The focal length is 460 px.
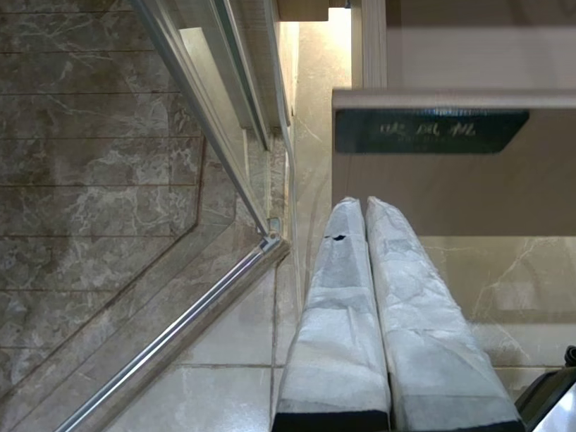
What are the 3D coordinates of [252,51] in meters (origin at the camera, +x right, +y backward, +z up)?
(-0.038, -0.526, 0.184)

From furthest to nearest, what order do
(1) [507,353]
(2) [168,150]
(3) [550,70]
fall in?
(2) [168,150]
(1) [507,353]
(3) [550,70]

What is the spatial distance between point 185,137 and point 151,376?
0.356m

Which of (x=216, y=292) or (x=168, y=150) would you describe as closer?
(x=216, y=292)

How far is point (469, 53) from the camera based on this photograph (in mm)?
457

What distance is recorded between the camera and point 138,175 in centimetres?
71.7

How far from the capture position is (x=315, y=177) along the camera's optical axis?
28.24 inches

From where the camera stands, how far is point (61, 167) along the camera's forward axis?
73.3 centimetres

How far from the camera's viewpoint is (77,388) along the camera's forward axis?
618 millimetres

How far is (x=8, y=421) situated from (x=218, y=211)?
1.288 feet

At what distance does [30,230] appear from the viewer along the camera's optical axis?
0.704 metres

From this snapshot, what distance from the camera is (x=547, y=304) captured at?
0.627 meters

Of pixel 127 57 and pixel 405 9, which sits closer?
pixel 405 9

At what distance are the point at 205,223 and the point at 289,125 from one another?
193 mm

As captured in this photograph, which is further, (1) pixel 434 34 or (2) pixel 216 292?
(2) pixel 216 292

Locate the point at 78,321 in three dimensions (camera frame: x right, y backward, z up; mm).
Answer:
(-290, -654, -148)

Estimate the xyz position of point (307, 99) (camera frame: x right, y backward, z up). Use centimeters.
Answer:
(3.3, -75.9, 18.9)

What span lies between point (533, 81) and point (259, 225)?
34.9 centimetres

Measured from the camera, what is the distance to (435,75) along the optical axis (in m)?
0.453

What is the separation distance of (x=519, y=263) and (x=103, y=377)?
0.601 meters

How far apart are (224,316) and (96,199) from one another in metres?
0.263

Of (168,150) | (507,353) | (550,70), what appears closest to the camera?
(550,70)

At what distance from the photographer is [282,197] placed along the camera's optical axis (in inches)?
26.49
